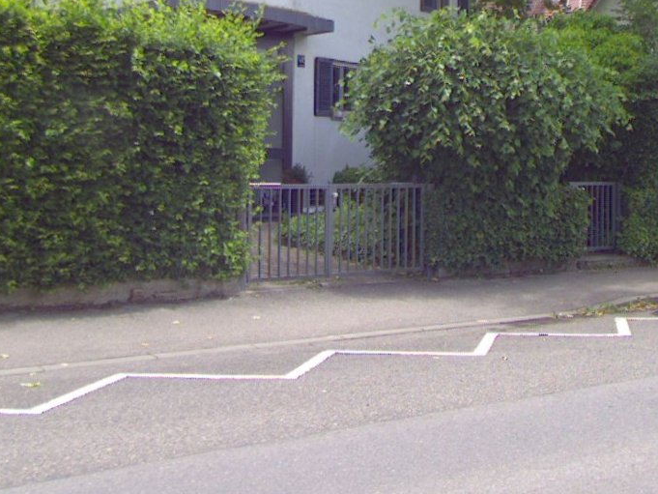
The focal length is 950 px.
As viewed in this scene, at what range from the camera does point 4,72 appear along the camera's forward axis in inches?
350

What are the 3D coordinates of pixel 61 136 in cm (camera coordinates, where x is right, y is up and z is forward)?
(-267, 105, 933)

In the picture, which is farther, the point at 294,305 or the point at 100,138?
the point at 294,305

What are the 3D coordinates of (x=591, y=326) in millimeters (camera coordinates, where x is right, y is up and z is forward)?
(2649, -753, 9878)

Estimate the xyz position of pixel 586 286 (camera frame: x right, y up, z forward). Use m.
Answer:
(3.23, -0.46, 12.24)

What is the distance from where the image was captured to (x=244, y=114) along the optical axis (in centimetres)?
1062

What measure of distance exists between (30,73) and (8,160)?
84 centimetres

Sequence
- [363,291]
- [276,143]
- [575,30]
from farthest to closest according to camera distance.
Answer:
[276,143], [575,30], [363,291]

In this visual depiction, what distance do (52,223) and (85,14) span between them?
206cm

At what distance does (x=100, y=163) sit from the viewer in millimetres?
9671

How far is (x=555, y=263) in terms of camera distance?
552 inches

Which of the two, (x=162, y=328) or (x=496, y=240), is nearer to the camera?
(x=162, y=328)

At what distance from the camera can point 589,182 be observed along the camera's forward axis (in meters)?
15.0

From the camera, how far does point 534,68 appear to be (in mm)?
12482

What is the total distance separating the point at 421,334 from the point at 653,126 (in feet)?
24.1

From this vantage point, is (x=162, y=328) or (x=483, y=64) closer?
(x=162, y=328)

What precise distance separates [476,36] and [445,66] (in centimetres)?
64

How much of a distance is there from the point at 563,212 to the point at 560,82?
192cm

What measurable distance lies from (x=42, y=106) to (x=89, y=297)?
6.52 feet

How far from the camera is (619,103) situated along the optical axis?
14.2 m

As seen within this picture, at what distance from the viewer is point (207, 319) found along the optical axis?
31.1 ft

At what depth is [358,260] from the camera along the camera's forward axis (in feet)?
39.7

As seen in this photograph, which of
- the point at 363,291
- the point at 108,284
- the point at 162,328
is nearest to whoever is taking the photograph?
the point at 162,328
